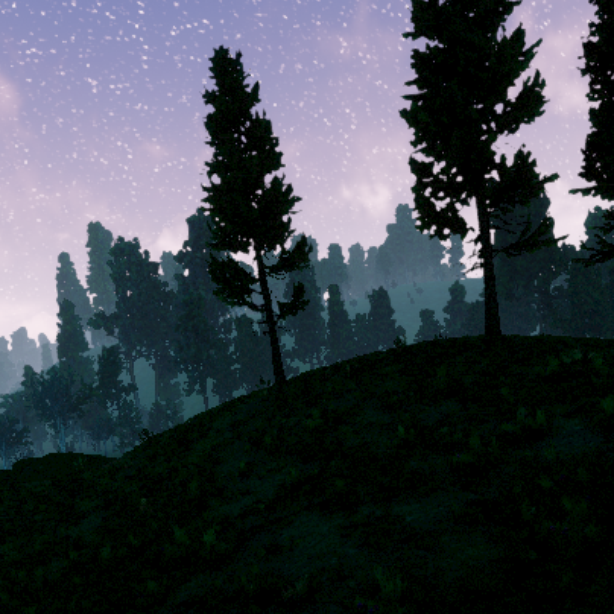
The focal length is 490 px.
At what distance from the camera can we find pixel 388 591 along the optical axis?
391 cm

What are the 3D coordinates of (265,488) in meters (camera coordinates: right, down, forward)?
(-0.96, 4.18, 10.80)

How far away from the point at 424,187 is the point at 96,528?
16291mm

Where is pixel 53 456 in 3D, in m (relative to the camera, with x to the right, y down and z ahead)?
(-12.99, 7.65, 23.10)

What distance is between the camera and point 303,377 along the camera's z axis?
18.5 m

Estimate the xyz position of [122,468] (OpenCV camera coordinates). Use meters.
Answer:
(-7.52, 6.58, 18.59)

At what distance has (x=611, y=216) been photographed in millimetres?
23625

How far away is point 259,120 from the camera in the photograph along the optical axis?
24.5 meters

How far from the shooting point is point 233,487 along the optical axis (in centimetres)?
1221

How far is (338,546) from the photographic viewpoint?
5.95 metres

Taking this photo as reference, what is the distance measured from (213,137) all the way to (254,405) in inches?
520

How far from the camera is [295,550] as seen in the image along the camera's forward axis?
6.31 metres

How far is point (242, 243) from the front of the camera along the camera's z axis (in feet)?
74.7

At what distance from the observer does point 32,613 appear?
6502 mm
